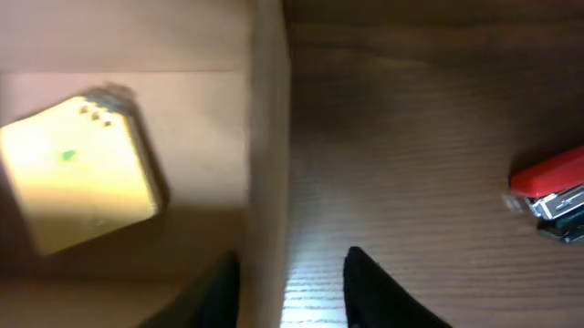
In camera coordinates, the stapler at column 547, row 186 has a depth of six inches.
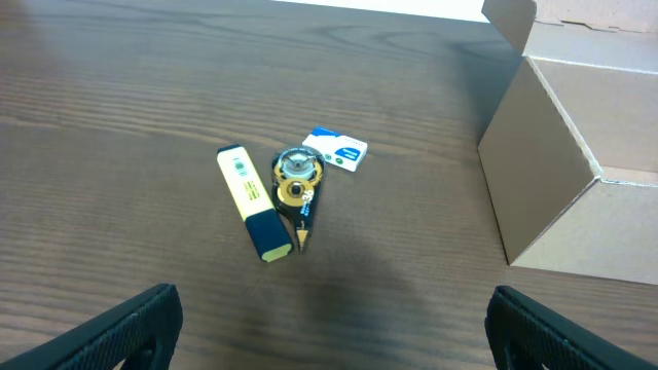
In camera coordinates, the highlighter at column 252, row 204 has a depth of ten inches.
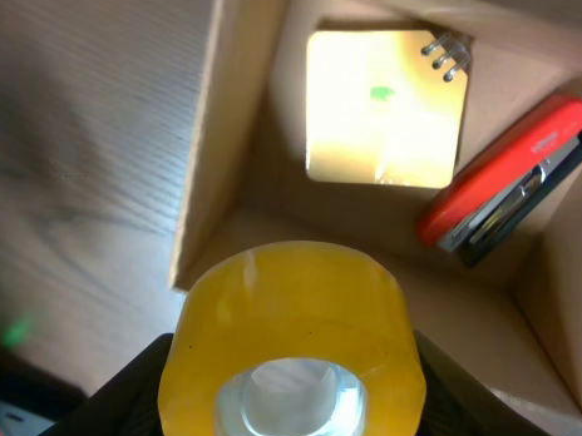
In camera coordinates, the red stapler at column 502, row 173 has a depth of eight inches.
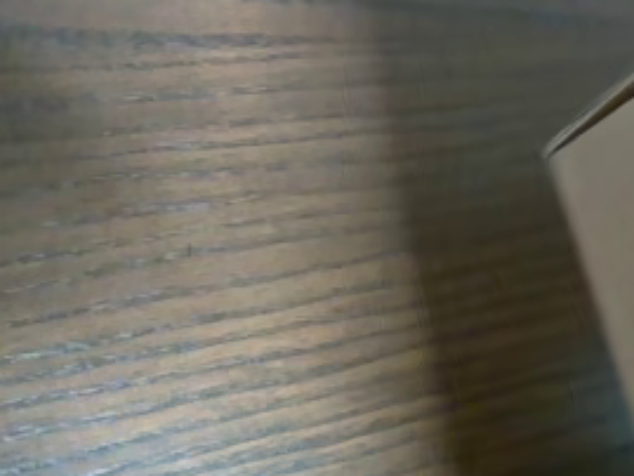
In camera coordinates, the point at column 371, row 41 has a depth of eight inches.
